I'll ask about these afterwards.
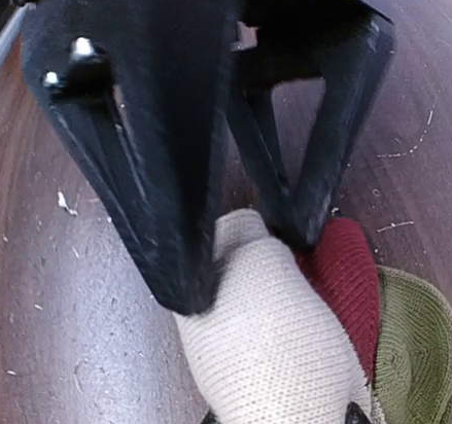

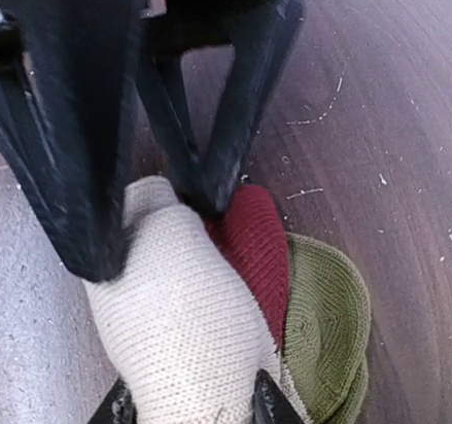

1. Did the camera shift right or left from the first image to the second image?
Right
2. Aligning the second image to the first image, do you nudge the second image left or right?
Right
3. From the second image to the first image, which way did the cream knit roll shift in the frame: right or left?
Right
